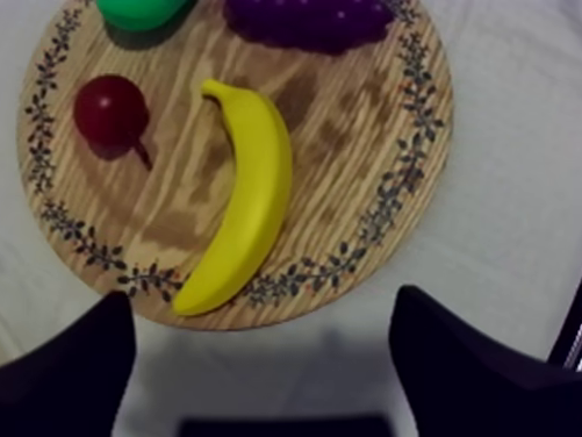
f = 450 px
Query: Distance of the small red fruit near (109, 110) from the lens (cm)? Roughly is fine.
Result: 28
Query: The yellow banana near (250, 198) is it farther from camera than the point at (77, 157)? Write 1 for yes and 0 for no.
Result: 0
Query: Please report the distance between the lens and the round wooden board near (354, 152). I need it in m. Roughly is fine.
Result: 0.30
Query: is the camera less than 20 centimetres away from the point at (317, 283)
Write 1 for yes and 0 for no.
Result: 0
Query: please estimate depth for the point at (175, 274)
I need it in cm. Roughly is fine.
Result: 29
